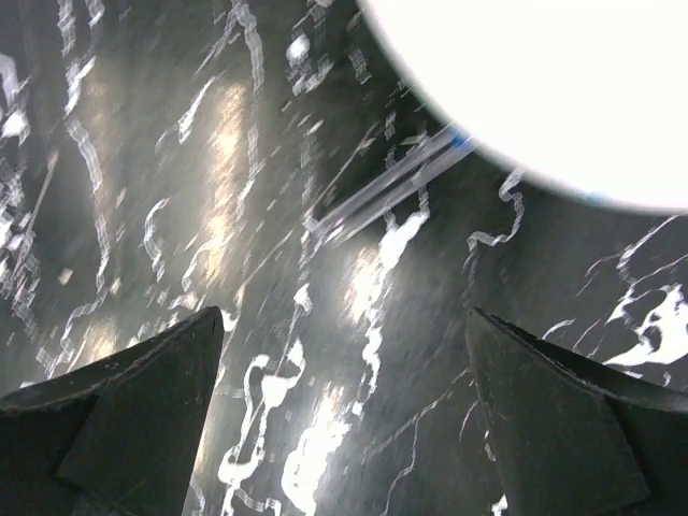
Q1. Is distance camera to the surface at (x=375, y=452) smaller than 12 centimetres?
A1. no

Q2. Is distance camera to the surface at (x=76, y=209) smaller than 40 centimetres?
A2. yes

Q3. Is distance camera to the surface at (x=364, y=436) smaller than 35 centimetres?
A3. yes

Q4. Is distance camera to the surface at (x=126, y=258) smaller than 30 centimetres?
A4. yes

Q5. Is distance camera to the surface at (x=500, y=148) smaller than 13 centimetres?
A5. yes

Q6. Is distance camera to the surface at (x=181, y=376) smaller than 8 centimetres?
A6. no

